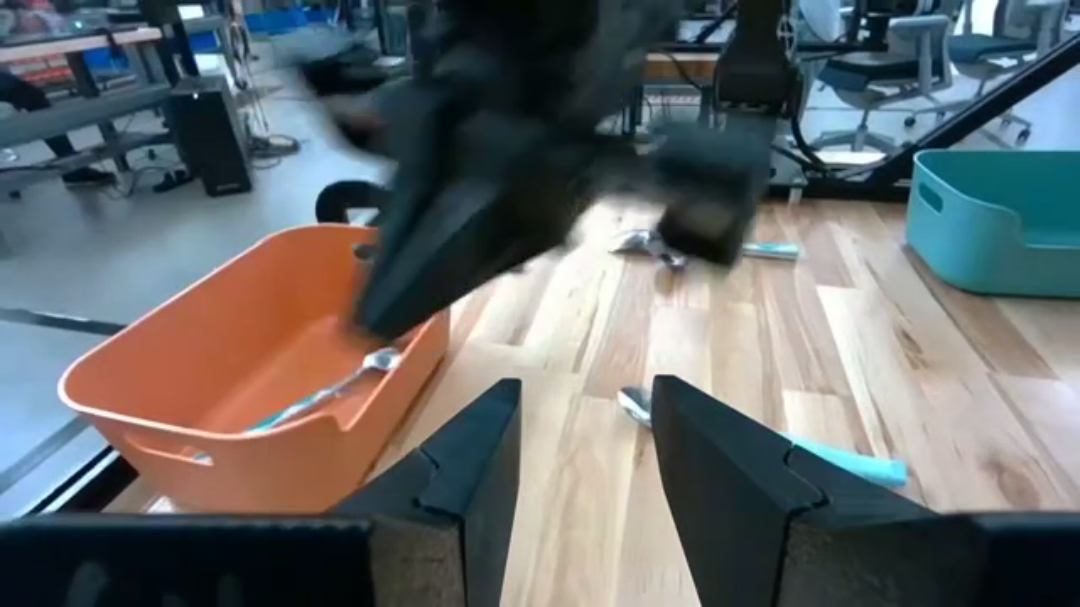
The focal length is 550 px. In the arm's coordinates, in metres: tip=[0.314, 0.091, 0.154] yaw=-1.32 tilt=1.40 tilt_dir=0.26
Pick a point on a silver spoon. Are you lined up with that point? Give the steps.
Silver spoon: at (345, 380)
Where the gripper would land, going straight down: below the picture
Gap right in the picture: about -0.154 m
Gap up in the picture: about 0.211 m
Picture right, in the arm's axes = (cos(yaw), sin(yaw)) = (cos(-1.32), sin(-1.32)) = (0.248, -0.969)
Picture up, in the arm's axes = (-sin(yaw), cos(yaw)) = (0.969, 0.248)
Move = gap right * picture right + gap up * picture up = -0.154 * (0.248, -0.969) + 0.211 * (0.969, 0.248) = (0.166, 0.202) m
Goal = tip + move = (0.314, 0.091) + (0.166, 0.202) = (0.480, 0.293) m
Distance to move = sqrt(0.166^2 + 0.202^2) = 0.261 m
Lined up (within 0.02 m)? 0.261 >= 0.02, so no
